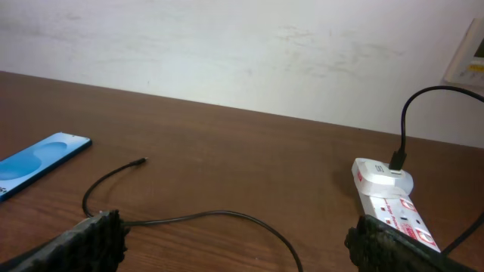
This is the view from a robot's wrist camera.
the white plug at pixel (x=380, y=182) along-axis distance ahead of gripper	20.3 centimetres
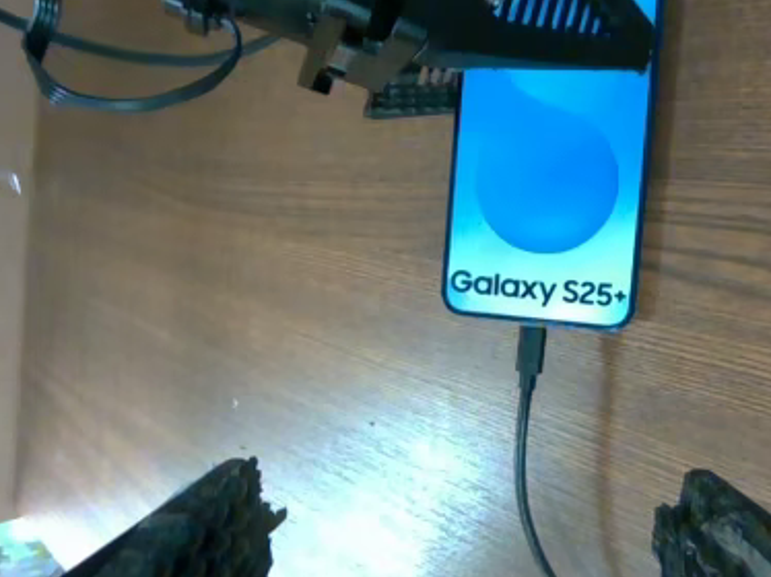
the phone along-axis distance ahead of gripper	19.3 centimetres
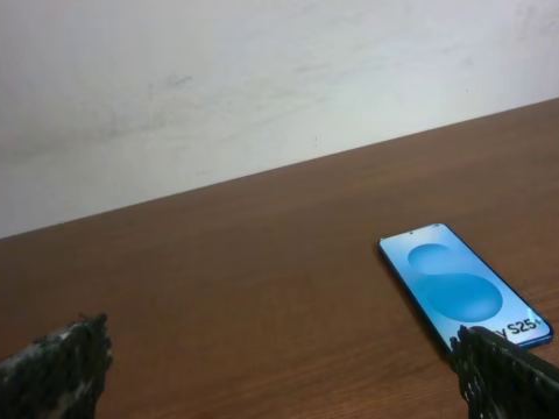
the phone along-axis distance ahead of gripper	17.7 centimetres
